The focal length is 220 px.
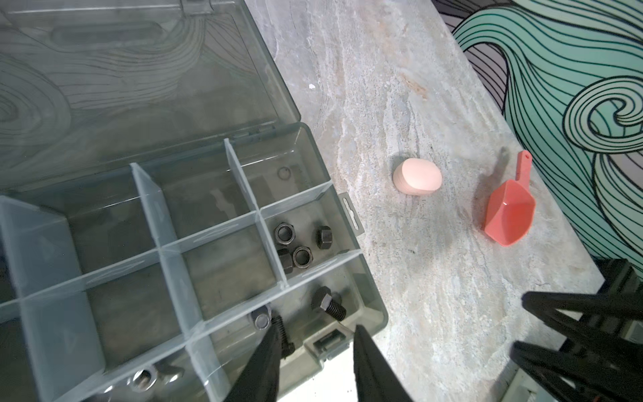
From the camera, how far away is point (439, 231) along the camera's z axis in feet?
0.983

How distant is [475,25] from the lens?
0.435m

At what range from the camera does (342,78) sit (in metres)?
0.316

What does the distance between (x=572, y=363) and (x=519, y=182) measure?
0.274 meters

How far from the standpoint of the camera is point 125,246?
0.654 feet

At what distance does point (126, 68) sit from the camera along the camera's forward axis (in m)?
0.237

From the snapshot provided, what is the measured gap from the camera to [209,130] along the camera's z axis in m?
0.246

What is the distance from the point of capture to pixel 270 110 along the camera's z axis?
10.70 inches

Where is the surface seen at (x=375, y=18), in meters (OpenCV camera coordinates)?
(0.094, -0.284, 0.364)

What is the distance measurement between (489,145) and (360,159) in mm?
238

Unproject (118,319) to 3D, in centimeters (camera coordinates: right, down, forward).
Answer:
(-16.4, 8.7, 18.6)

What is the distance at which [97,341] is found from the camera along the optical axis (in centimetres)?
17.7

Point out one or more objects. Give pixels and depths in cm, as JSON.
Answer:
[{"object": "organizer case", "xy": [216, 275], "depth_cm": 21.4}]

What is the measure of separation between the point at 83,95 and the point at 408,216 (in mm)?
370

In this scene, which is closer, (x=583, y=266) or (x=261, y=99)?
(x=261, y=99)

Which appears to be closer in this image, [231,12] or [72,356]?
[72,356]

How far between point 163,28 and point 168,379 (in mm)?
335

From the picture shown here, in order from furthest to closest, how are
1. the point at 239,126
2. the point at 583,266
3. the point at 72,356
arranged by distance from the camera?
the point at 583,266 → the point at 239,126 → the point at 72,356
